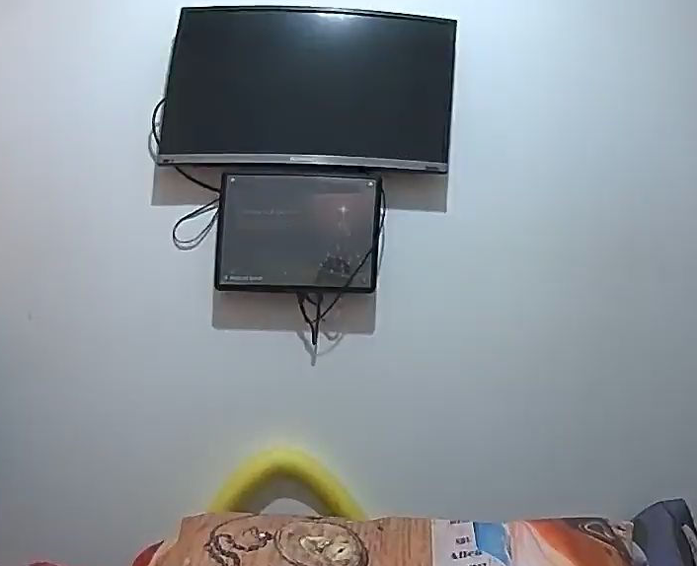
[INFO] the spot at (126, 542) observed depth: 1.5 m
[INFO] point-to-point distance the spot at (126, 542)–the spot at (488, 81): 1.6 m
[INFO] the spot at (488, 328) → the spot at (432, 414) length: 0.3 m
[INFO] the spot at (488, 328) depth (from camera): 1.6 m
[INFO] the spot at (89, 465) distance from the spot at (553, 60): 1.7 m
[INFO] sensor-to-spot at (89, 465) distance: 1.5 m
